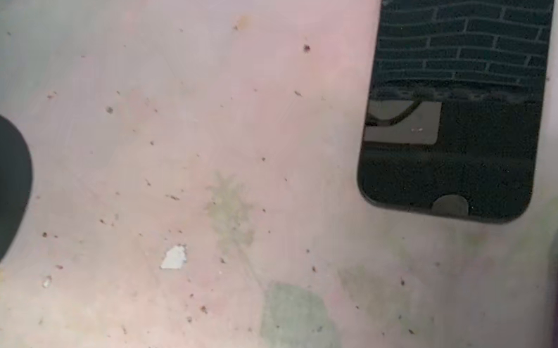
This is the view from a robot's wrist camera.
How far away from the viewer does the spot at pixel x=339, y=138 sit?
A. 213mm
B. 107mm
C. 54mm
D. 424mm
A
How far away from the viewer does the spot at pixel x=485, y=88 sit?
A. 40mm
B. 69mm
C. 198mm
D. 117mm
C
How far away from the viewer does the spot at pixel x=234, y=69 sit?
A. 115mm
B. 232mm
B
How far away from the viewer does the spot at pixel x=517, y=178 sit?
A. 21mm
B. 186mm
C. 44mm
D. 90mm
B
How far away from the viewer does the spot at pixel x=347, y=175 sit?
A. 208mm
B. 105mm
A
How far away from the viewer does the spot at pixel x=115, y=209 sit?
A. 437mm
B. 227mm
B
